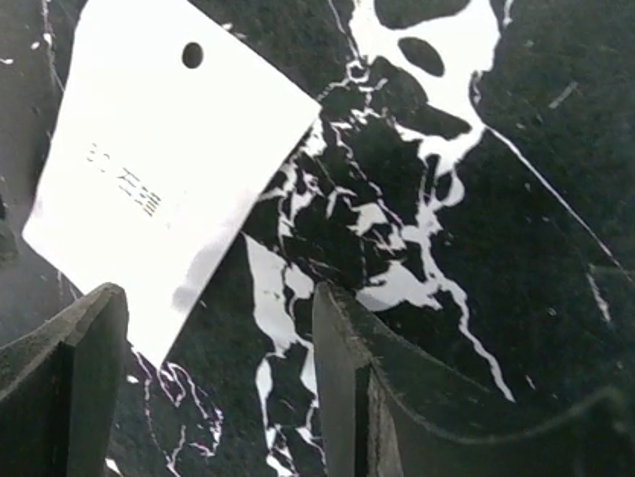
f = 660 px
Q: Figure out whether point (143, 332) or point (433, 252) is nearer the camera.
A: point (433, 252)
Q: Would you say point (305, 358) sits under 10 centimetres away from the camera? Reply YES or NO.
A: NO
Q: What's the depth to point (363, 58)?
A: 12.9 centimetres
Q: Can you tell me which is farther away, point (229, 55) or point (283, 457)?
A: point (283, 457)
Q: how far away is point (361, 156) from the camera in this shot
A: 13.7 centimetres
